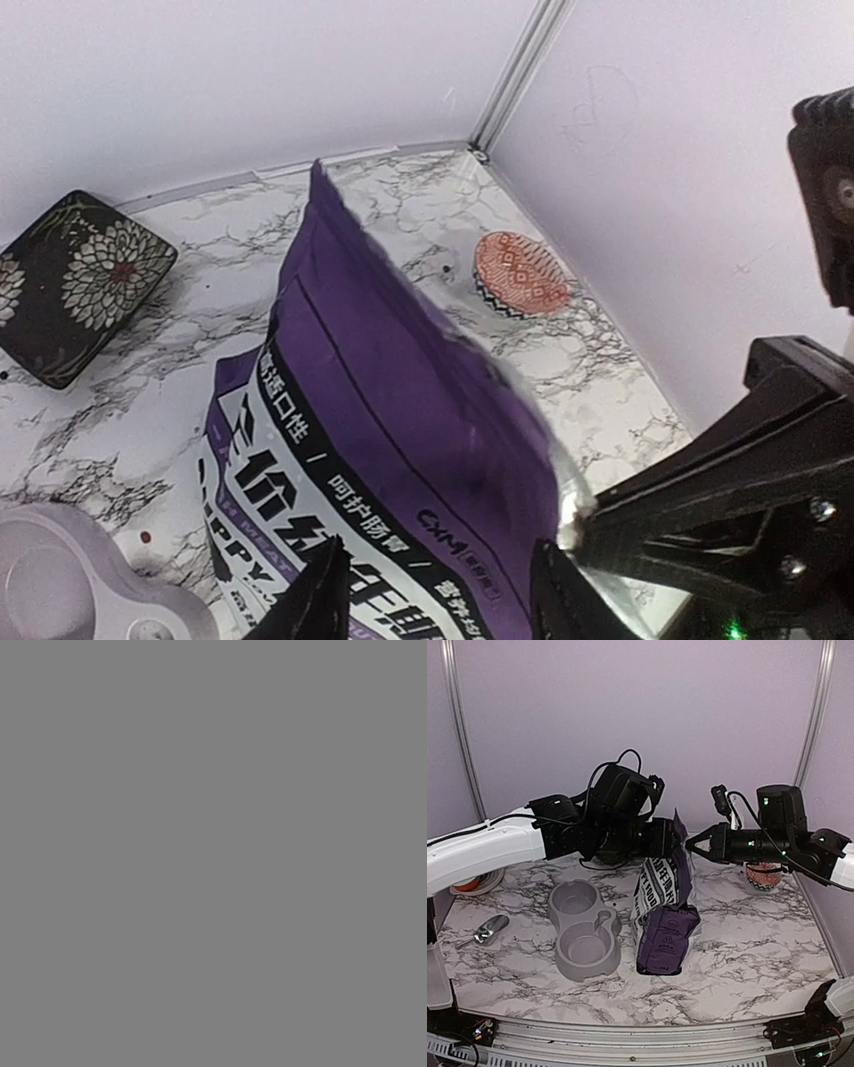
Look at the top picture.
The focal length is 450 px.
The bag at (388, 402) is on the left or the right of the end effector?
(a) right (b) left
(b) left
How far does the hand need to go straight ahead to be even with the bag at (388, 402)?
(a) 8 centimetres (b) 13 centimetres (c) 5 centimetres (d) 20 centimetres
(c) 5 centimetres
